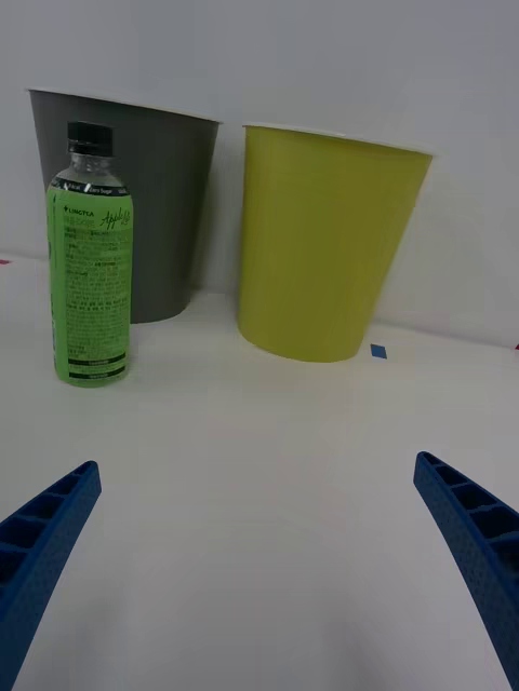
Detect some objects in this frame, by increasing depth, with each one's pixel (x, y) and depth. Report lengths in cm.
green plastic bottle: [90, 211]; 29.9 cm
yellow bin: [325, 217]; 40.0 cm
dark gray bin: [163, 158]; 41.1 cm

